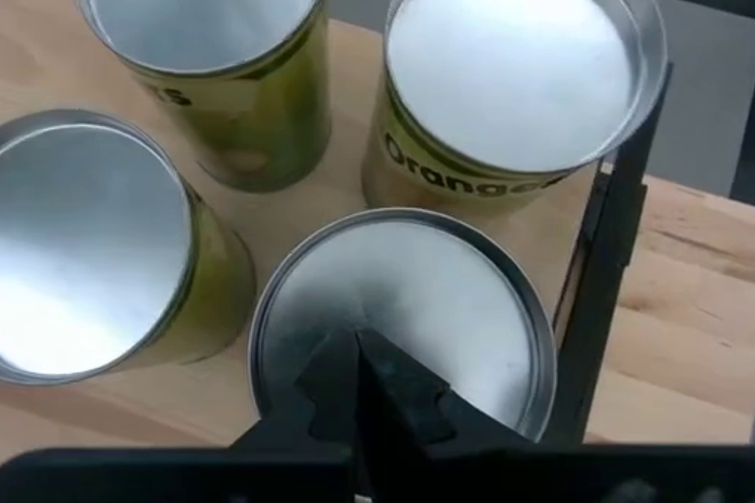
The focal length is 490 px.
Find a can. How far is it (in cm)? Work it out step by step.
Position in the image: (83, 267)
Edge pixels: (56, 111), (100, 371)
Span in the image = sqrt((100 - 56)^2 + (371 - 111)^2) = 264 px
Real span: about 6.6 cm
Distance from the camera = focal length * real span / span in the image = 490 * 6.6 / 264 = 12.2 cm
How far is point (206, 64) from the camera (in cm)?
12.7
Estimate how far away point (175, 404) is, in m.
0.205
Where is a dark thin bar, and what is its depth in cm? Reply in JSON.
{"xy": [623, 190], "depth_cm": 23.3}
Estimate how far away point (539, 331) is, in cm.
14.0
